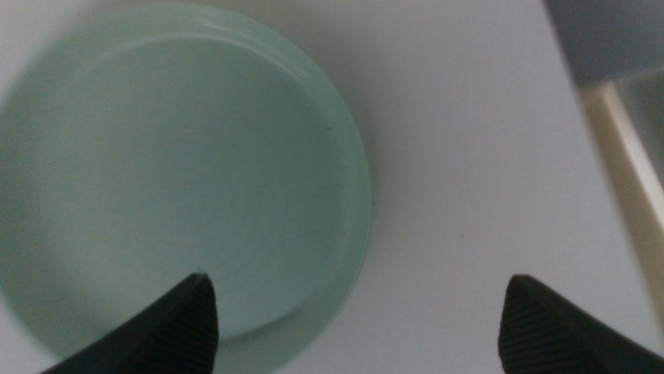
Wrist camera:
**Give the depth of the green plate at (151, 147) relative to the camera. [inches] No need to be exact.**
9 inches or so.

